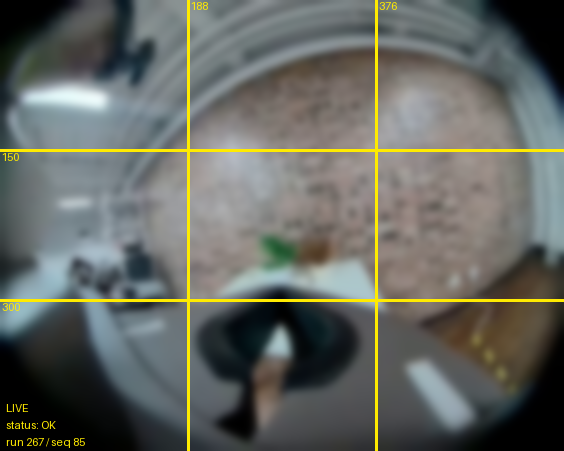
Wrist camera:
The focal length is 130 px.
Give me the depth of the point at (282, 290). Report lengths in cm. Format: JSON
{"estimate_cm": 10.5}
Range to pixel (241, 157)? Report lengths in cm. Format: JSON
{"estimate_cm": 90.0}
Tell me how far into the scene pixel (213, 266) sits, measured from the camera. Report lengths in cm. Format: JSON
{"estimate_cm": 110.7}
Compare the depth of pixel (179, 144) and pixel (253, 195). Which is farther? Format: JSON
{"estimate": "pixel (179, 144)"}
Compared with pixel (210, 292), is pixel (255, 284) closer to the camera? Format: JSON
{"estimate": true}
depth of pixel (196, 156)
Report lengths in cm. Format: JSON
{"estimate_cm": 103.7}
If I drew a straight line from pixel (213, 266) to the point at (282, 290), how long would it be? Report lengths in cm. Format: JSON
{"estimate_cm": 123.8}
